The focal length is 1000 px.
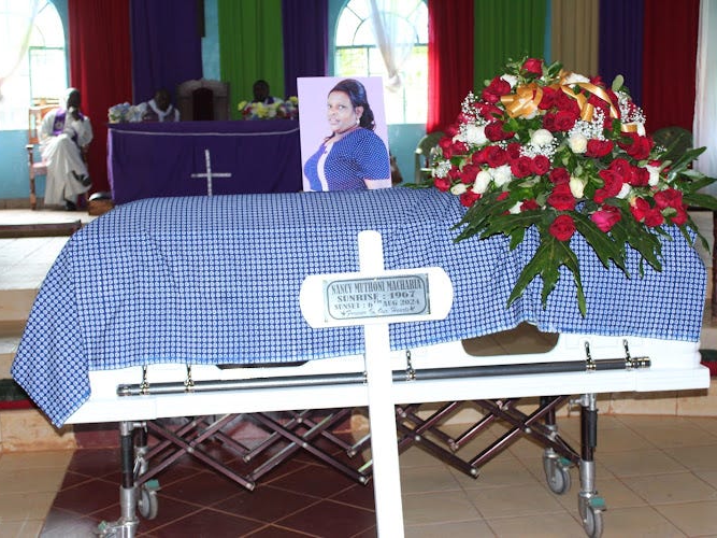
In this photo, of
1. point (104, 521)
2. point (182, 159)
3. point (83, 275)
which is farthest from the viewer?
point (182, 159)

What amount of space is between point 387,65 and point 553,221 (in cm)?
1033

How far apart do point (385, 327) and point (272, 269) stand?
28.7 inches

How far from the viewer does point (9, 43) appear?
1226 centimetres

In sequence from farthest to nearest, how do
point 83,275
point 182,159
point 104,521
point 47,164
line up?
1. point 47,164
2. point 182,159
3. point 104,521
4. point 83,275

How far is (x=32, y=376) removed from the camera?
2844 millimetres

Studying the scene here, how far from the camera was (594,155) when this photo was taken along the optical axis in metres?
2.84

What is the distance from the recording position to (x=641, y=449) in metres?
4.19

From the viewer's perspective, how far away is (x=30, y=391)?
9.40ft

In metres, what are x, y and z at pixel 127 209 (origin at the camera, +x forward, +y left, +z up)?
(3.01, 0.69, 0.18)

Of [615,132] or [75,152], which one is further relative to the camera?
[75,152]

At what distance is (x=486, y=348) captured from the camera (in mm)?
4981

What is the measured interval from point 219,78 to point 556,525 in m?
10.2

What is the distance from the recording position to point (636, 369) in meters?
2.98

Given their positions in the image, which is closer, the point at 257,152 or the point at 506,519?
the point at 506,519

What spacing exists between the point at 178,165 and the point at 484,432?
363cm

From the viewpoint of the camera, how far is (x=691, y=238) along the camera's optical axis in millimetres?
2952

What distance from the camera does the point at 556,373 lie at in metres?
2.94

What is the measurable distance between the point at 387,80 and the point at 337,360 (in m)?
10.3

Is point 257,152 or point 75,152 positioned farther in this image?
point 75,152

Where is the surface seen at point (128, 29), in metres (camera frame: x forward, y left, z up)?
(12.44, 2.85, 2.96)

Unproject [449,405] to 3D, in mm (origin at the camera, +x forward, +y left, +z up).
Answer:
(3651, -333, -495)

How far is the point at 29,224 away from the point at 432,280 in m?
7.86
